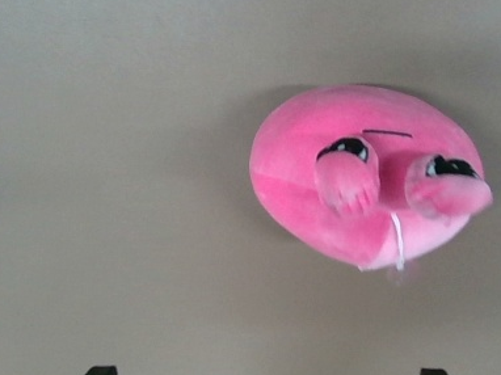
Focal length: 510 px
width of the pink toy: 0.162 m
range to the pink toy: 0.303 m
